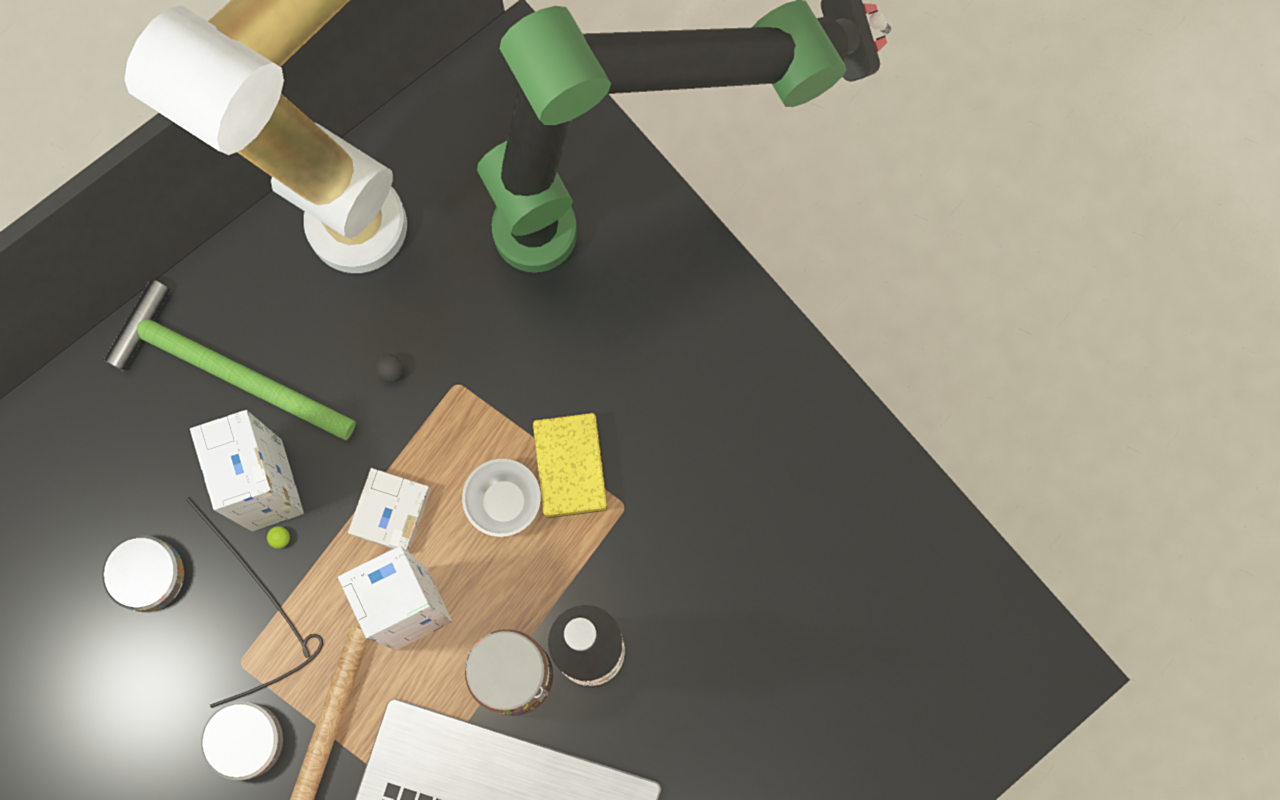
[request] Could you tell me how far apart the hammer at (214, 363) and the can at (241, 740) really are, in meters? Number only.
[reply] 0.43
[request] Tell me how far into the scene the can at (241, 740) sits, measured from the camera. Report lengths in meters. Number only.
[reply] 1.81
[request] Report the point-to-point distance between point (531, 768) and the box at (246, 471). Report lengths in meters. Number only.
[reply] 0.45
